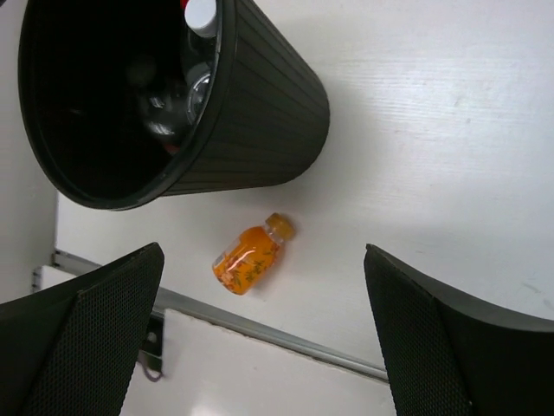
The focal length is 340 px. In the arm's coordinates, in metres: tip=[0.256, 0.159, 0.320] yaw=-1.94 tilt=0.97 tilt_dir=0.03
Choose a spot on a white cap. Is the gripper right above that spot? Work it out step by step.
White cap: at (201, 12)
Where the gripper would land: (395, 222)
Gap right in the picture ≈ -0.107 m
Gap up in the picture ≈ 0.172 m
Picture right, in the arm's axes = (cos(yaw), sin(yaw)) = (cos(-1.94), sin(-1.94)) = (-0.361, -0.933)
Picture up, in the arm's axes = (-sin(yaw), cos(yaw)) = (0.933, -0.361)
Move = gap right × picture right + gap up × picture up = -0.107 × (-0.361, -0.933) + 0.172 × (0.933, -0.361) = (0.199, 0.038) m
New position = tip + move = (0.256, 0.159) + (0.199, 0.038) = (0.455, 0.197) m
Length of the move = √(0.199² + 0.038²) = 0.203 m
Lined up (within 0.02 m)? 0.203 ≥ 0.02, so no
